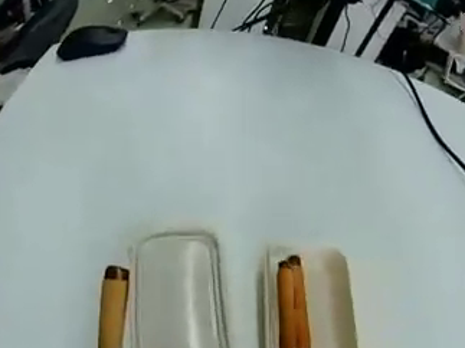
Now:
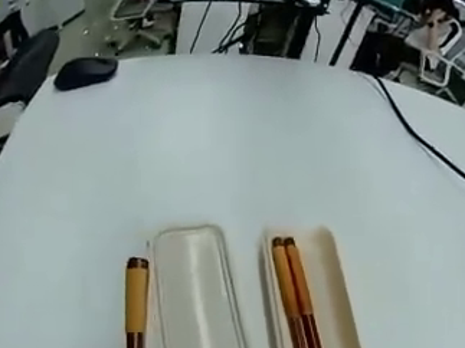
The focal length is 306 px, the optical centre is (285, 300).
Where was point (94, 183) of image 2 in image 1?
[81, 170]
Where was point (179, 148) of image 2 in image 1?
[180, 136]
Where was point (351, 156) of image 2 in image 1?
[373, 161]
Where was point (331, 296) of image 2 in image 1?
[335, 333]
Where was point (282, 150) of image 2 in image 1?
[297, 147]
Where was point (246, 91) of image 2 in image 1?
[264, 76]
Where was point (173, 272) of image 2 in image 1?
[157, 287]
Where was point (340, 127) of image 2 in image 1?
[363, 127]
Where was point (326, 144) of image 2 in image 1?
[346, 145]
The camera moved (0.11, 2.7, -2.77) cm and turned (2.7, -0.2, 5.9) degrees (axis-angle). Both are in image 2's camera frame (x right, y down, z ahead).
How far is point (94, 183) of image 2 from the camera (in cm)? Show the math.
Same point in image 1: (81, 170)
Lens distortion: too large to triangulate
Depth by eye ≈ 21.3 cm
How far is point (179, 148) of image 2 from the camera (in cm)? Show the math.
Same point in image 1: (180, 136)
Lens distortion: too large to triangulate
Depth by eye ≈ 25.2 cm
